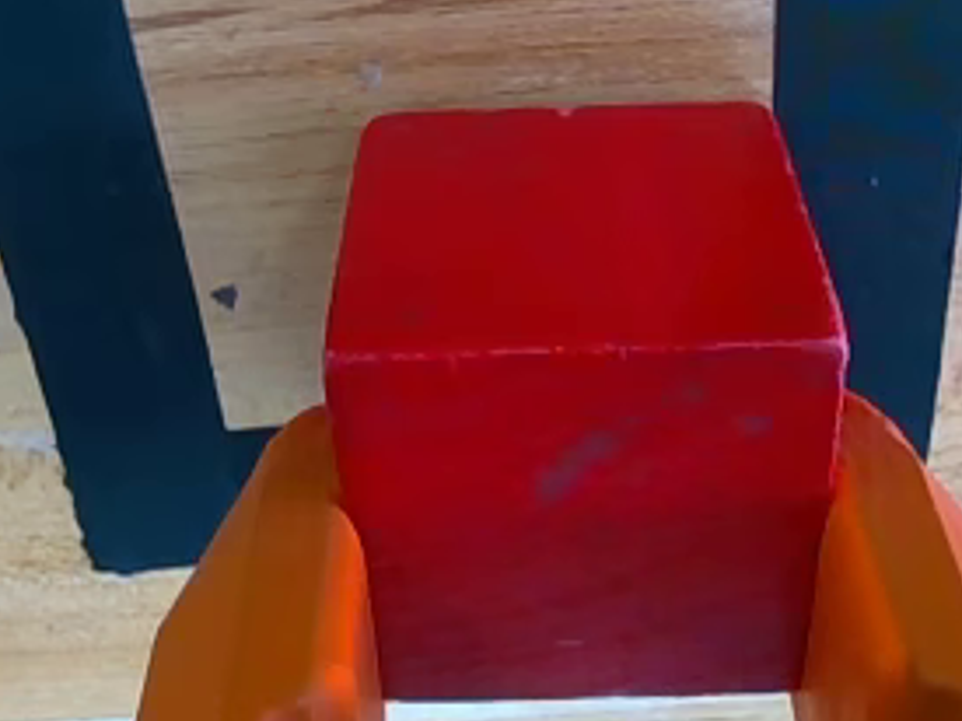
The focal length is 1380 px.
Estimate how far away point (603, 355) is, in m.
0.103
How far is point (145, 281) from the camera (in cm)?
14.8
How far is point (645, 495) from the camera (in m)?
0.110
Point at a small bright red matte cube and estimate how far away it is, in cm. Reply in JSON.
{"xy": [582, 358], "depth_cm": 10.3}
